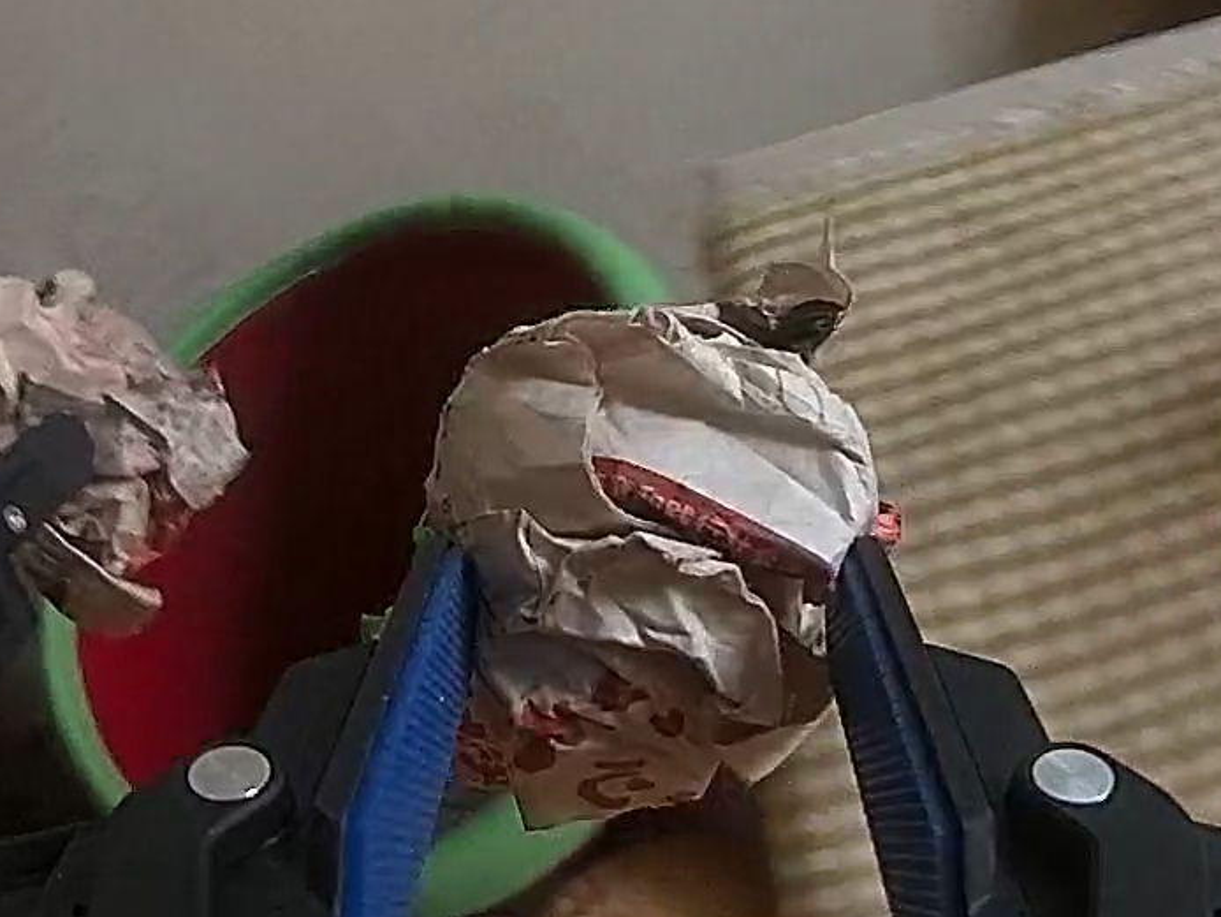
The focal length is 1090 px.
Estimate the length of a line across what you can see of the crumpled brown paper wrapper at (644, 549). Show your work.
Actual size ≈ 4.8 cm
Opposite edges: (480, 582), (888, 502)
Apparent size = √((888 − 480)² + (582 − 502)²) = 416 px
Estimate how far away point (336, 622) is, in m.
0.46
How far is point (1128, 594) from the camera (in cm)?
24.6
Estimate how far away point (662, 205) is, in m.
0.63
